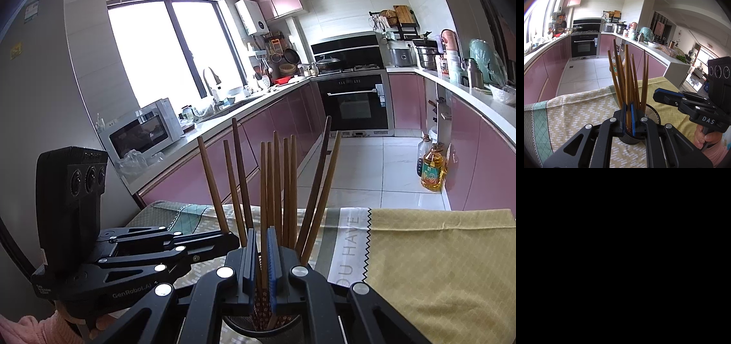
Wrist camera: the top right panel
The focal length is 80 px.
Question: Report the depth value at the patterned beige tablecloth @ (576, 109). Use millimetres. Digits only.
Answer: 210

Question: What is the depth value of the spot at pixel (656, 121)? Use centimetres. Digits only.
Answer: 15.8

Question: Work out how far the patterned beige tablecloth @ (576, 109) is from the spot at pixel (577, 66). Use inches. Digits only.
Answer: 72.9

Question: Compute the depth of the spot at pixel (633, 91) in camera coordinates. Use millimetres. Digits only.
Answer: 158

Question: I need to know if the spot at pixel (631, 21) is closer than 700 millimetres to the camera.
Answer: No

